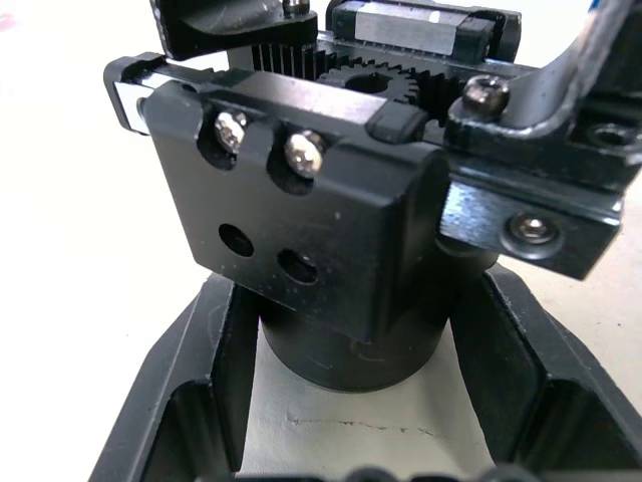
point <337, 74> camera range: 0.065m
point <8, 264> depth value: 0.121m
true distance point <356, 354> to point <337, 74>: 0.048m
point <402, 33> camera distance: 0.067m
